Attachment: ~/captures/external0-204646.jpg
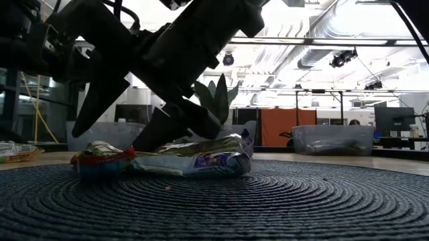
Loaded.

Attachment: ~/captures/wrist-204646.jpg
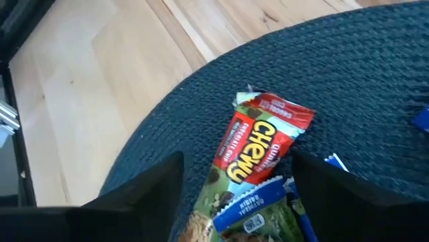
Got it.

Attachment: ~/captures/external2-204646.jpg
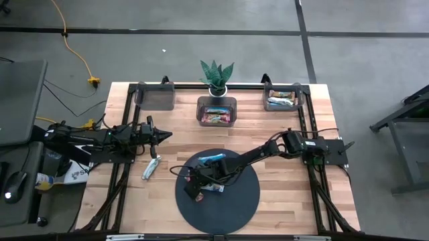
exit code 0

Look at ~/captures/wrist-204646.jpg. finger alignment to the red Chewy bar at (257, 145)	Right by 0.9 cm, up by 0.6 cm.
